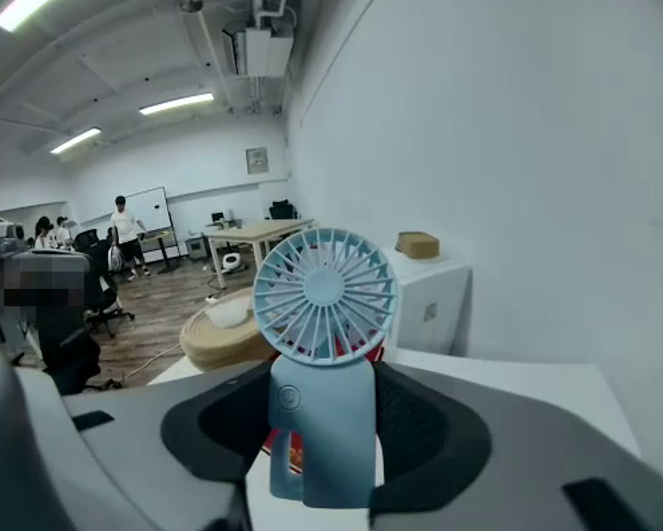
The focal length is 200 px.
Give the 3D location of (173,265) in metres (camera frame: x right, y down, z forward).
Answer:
(-3.504, 0.007, 3.808)

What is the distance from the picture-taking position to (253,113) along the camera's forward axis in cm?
366.3

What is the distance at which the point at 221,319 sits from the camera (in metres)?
0.337

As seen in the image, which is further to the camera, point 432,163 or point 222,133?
point 222,133

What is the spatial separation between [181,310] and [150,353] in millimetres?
778

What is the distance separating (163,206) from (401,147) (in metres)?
5.052

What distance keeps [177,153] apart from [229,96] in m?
1.816

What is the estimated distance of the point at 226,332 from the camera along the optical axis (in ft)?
1.003

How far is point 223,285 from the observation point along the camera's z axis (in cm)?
262.8

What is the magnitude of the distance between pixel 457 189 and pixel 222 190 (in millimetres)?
4739

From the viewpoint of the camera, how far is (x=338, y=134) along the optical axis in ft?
4.659

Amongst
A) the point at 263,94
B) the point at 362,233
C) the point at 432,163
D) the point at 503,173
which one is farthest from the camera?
the point at 263,94

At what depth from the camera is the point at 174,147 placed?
11.058 feet

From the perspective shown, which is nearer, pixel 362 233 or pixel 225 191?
pixel 362 233

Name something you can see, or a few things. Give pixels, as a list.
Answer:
- small light-blue handheld fan (322, 363)

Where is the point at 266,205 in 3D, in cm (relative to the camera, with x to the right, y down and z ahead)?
(-151.1, -140.6, 449.9)

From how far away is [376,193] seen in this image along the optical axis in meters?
1.105

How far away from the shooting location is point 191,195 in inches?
152.96
